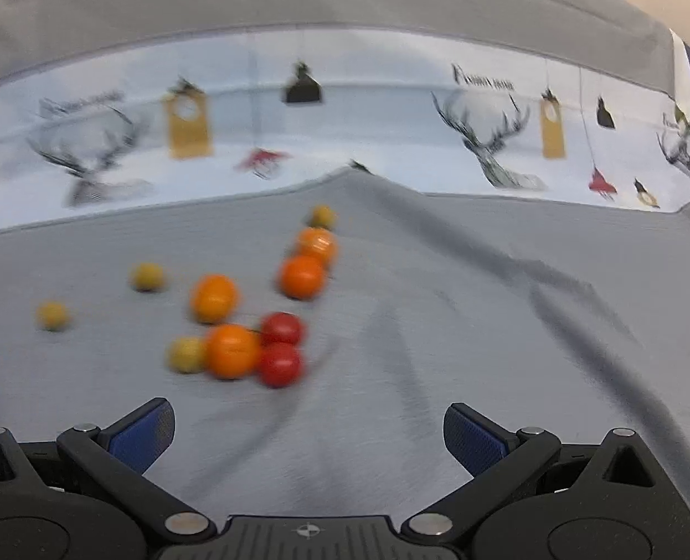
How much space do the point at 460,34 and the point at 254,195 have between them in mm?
419

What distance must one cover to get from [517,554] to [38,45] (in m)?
0.69

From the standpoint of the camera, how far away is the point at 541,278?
1.232 feet

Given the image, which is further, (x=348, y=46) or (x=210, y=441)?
(x=348, y=46)

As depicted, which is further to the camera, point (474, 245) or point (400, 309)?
point (474, 245)

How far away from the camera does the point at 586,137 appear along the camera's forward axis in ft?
2.20

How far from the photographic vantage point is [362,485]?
8.37 inches

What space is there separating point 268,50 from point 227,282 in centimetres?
37.5

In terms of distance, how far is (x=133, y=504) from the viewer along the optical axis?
5.6 cm

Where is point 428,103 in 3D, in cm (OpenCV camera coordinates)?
(13.2, -27.0, 58.7)

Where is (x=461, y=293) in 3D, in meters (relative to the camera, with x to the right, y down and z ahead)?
(0.107, 0.011, 0.372)

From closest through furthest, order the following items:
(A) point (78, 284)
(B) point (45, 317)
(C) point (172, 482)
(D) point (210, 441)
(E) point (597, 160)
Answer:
(C) point (172, 482), (D) point (210, 441), (B) point (45, 317), (A) point (78, 284), (E) point (597, 160)

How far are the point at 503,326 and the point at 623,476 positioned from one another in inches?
11.03

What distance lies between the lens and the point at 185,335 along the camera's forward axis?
11.80 inches

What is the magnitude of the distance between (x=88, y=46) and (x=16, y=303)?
1.244ft

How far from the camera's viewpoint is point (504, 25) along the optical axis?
0.56m

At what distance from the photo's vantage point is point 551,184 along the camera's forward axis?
25.37 inches

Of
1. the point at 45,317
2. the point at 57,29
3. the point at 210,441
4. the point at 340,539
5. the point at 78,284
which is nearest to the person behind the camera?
the point at 340,539

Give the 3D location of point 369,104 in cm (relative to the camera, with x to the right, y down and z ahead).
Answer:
(3.9, -25.9, 57.3)

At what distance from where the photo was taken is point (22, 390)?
0.23 metres

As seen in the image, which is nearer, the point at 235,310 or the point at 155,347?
the point at 155,347

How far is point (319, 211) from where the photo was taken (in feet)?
1.41

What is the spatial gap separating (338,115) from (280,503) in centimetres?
52.2
